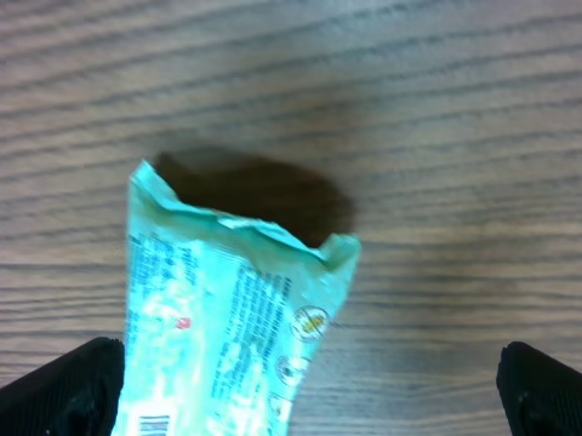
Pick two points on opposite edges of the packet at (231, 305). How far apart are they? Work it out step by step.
True size ≈ 6.9 cm
Edges: (128, 299), (335, 312)
Size in pixels = sqrt((335 - 128)^2 + (312 - 299)^2) = 207 px
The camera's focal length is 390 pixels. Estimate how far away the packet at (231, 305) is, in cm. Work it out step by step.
Depth = focal length * true size / size in pixels = 390 * 6.9 / 207 = 13.0 cm
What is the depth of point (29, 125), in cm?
13.8
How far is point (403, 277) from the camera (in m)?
0.15
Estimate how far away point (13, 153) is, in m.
0.14
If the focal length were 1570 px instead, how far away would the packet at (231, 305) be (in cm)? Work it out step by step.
Depth = focal length * true size / size in pixels = 1570 * 6.9 / 207 = 52.3 cm
